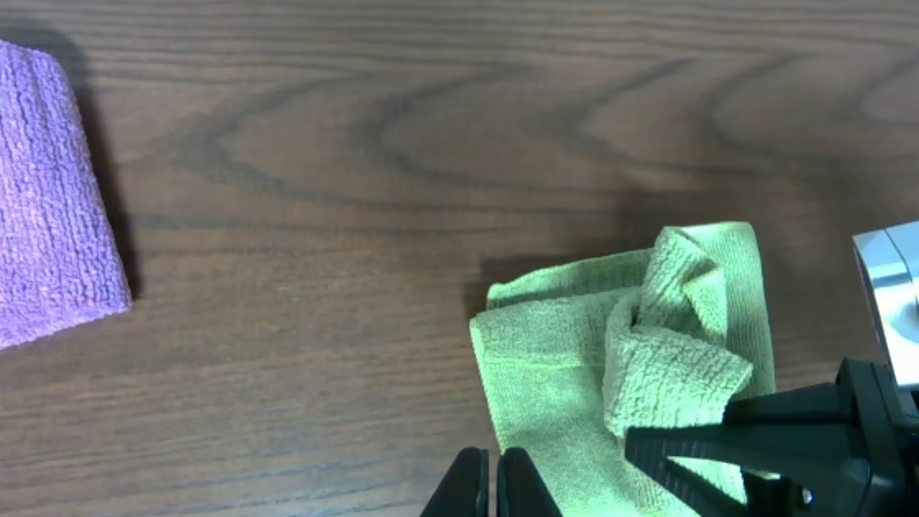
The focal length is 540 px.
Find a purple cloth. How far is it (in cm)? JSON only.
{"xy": [43, 274], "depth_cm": 23.1}
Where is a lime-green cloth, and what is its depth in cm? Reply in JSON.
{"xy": [622, 338], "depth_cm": 21.7}
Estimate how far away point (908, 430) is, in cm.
17.6
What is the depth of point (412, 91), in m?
0.301
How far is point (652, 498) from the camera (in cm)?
23.2
